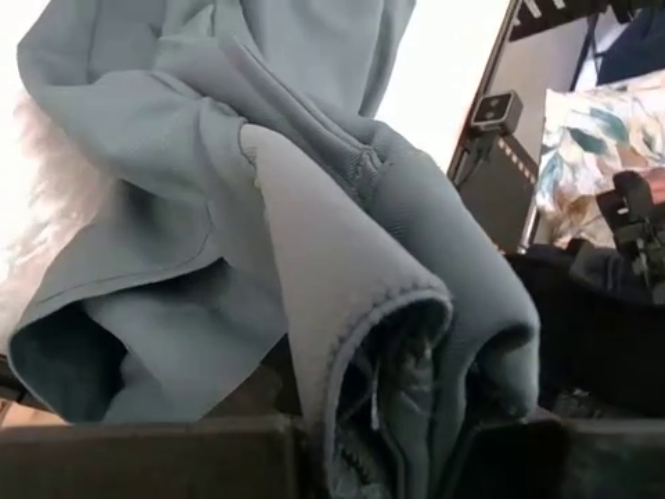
Measured from the camera, the closer of the surface at (546, 117) and the surface at (484, 133) is the surface at (484, 133).
The camera sees the surface at (643, 158) at a depth of 223.9 cm.
The surface at (459, 437) sits 5.8 cm from the camera.
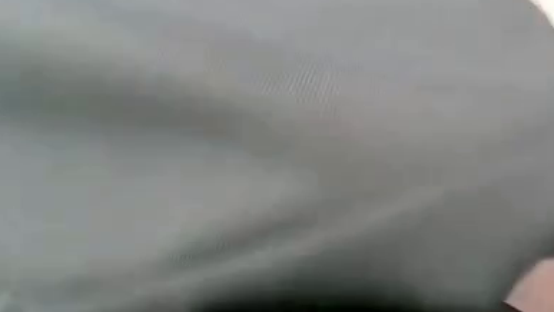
The camera sees the surface at (328, 148) at a depth of 9.8 cm.
The surface at (470, 128) sits 9.0 cm from the camera.
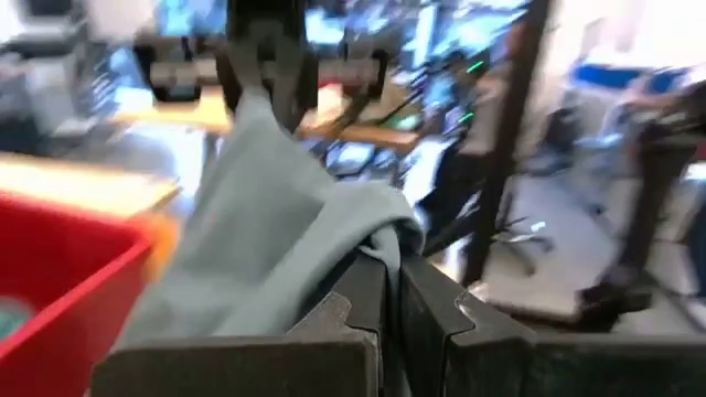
The camera sees the surface at (396, 342) at a depth of 9.0 cm.
The surface at (453, 319) sits 6.3 cm from the camera.
